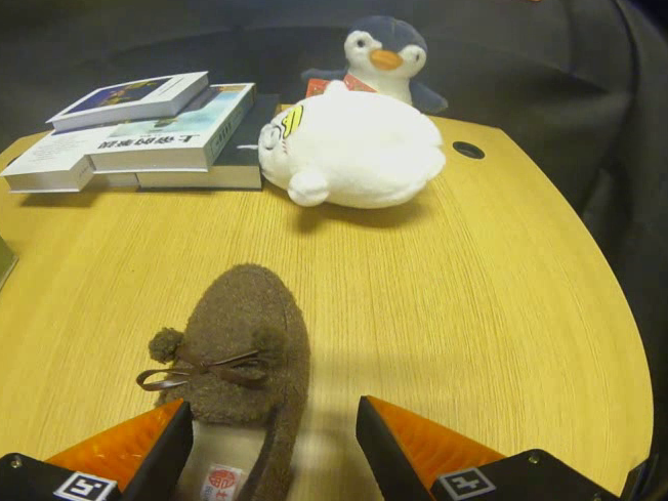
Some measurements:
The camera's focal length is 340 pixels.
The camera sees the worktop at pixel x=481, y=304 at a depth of 27.7 centimeters.
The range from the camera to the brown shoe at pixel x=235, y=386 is 15.2 centimeters.
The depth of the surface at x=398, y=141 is 30.3 centimeters.
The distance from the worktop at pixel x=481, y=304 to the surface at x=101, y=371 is 32.4 centimeters.
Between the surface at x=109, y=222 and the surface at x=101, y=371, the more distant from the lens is the surface at x=109, y=222.
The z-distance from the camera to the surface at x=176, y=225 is 32.2 centimeters.
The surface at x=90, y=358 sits 20.6 centimeters from the camera.
